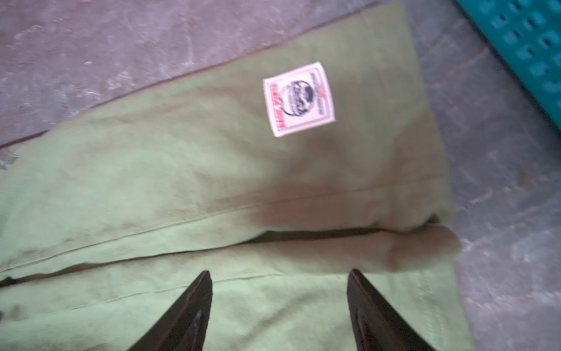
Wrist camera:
For the fingertips to be even with the small white label @ (299, 100), the arm must advance 3 inches.
Pointing the fingers straight at the small white label @ (299, 100) calls for a shift of 1 inch to the right and 3 inches up.
